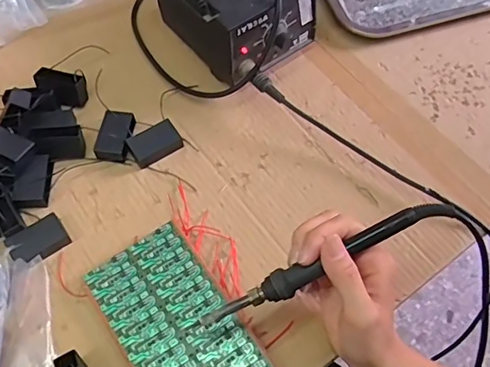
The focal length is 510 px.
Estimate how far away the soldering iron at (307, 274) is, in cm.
37.1
